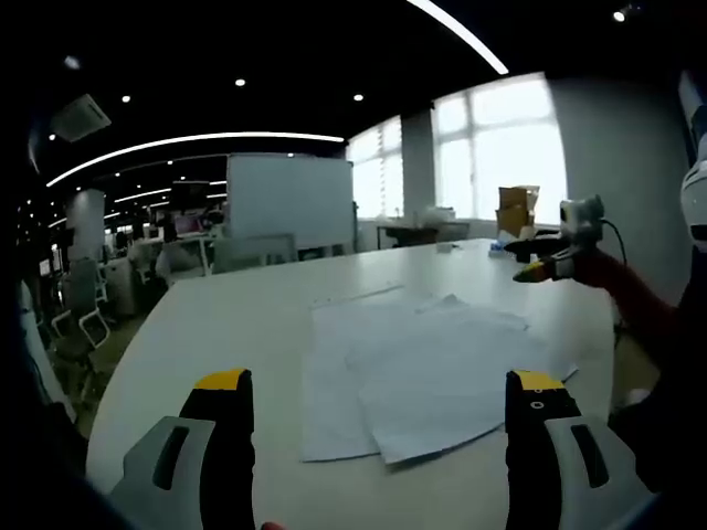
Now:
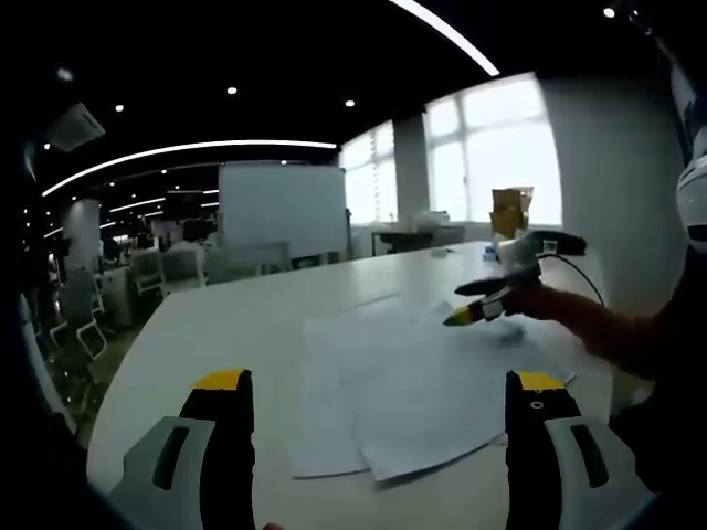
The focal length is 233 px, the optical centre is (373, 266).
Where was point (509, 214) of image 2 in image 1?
[515, 212]
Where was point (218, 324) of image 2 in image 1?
[224, 311]
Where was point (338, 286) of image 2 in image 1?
[343, 278]
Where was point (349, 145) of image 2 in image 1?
[356, 139]
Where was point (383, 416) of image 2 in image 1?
[390, 402]
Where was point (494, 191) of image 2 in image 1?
[500, 189]
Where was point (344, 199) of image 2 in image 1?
[351, 192]
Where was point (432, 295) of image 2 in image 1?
[437, 288]
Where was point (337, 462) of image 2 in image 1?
[343, 446]
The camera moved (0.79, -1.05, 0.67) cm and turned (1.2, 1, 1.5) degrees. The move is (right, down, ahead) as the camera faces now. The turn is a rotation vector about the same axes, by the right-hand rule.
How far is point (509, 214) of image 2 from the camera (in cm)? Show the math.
Match in image 1: (515, 212)
Lens distortion: too large to triangulate
Depth ~ 145.9 cm
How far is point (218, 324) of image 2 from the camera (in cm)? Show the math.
Match in image 1: (224, 311)
Lens distortion: too large to triangulate
Depth ~ 47.8 cm
